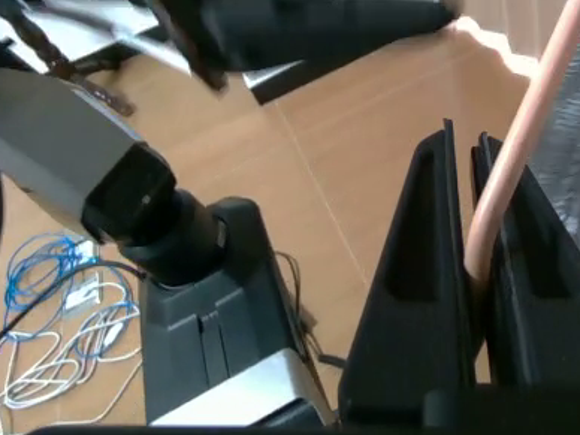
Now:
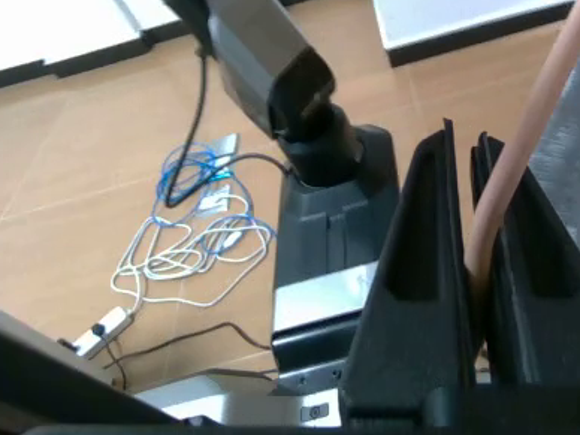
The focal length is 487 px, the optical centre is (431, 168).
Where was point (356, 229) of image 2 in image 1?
[237, 321]
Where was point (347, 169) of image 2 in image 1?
[210, 259]
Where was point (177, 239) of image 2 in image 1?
[42, 352]
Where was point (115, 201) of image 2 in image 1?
out of view
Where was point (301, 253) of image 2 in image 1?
[174, 369]
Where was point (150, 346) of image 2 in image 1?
out of view
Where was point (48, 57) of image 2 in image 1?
out of view
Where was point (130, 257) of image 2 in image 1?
out of view
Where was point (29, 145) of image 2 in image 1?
out of view
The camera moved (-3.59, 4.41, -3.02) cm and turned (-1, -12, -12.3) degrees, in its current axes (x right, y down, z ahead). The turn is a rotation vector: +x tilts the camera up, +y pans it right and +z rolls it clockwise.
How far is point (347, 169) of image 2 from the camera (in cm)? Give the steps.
Match in image 1: (210, 259)
Lens distortion: small
Without the rotation = (210, 259) rotated by (1, 12, 12.3) degrees = (312, 209)
Disparity in y = 209 - 169 = 40 px
Pixels from centre = 209 - 168 = 41 px
Depth = (focal length × move down - pixels from centre × move ahead) / disparity = (487 × 4.41 - 41 × (-3.02)) / 40 = (2147.67 - (-123.82)) / 40 = 2271.49 / 40 = 56.8 cm
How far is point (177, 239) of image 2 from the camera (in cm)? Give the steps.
Match in image 1: (42, 352)
Lens distortion: too large to triangulate
Depth by eye ≈ 157.0 cm
